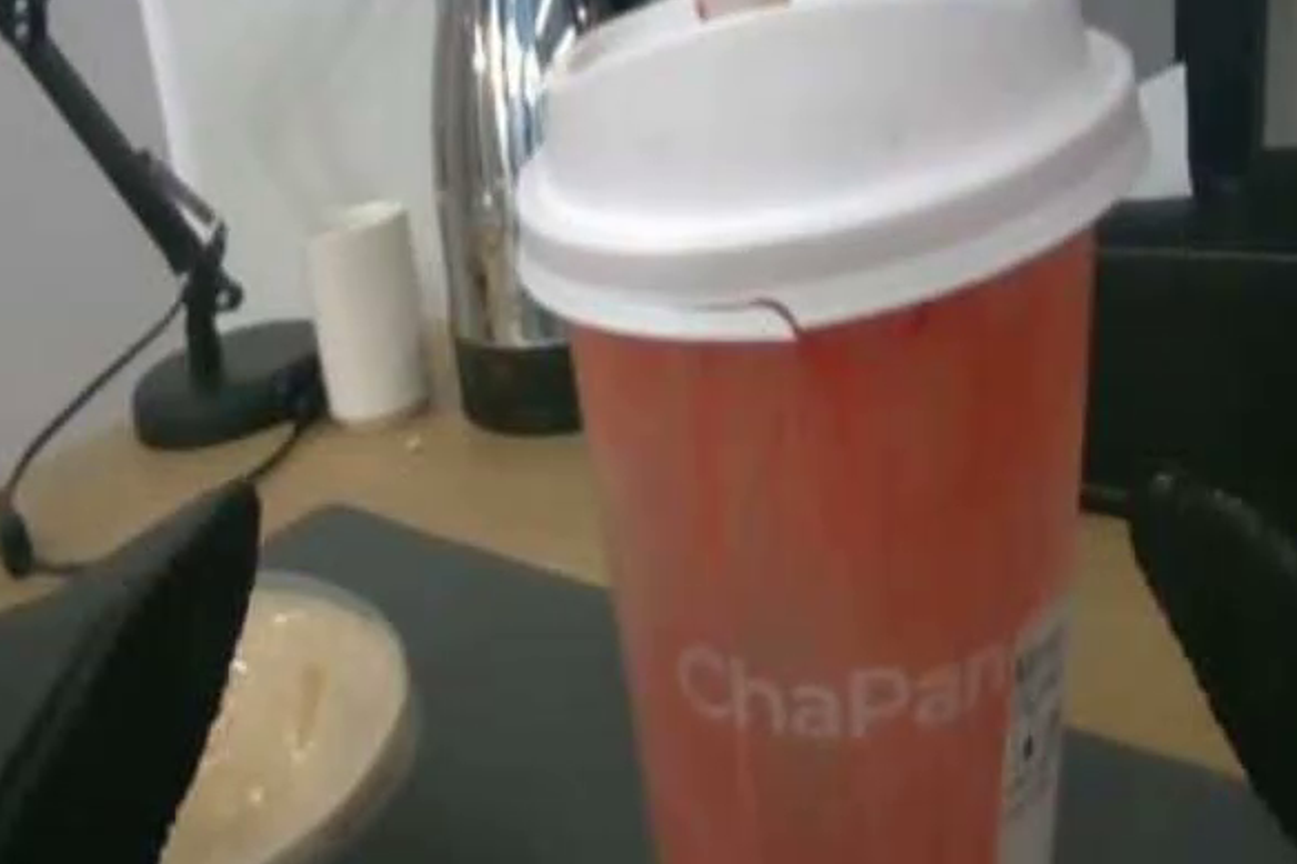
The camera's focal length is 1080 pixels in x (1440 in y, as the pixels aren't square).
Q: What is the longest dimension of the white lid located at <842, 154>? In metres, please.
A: 0.079 m
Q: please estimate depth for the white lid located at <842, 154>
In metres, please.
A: 0.117 m
